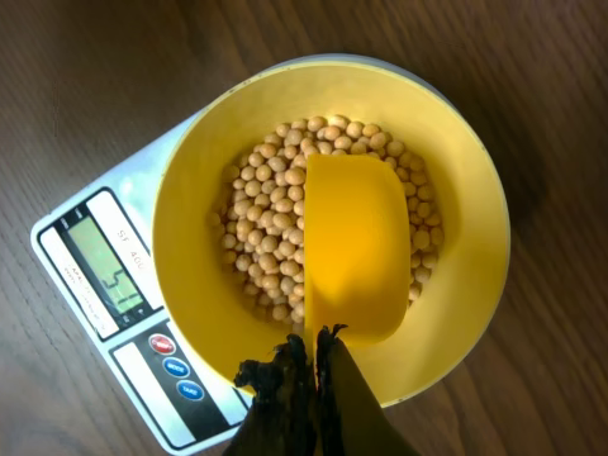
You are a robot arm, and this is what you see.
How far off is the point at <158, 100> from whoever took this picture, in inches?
Around 8.5 in.
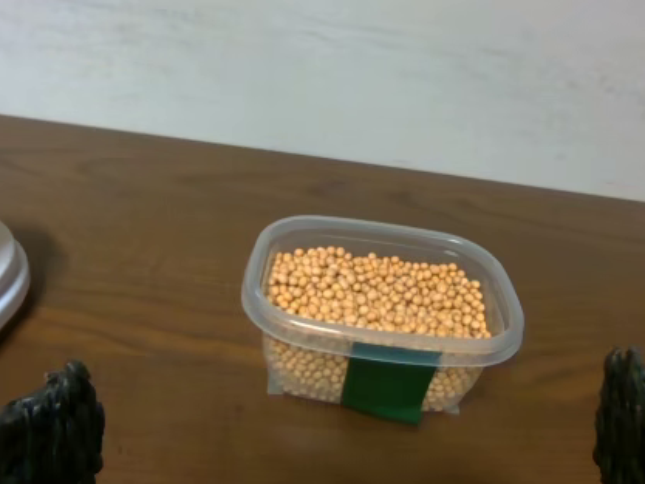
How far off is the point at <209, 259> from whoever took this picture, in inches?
Around 16.3 in.
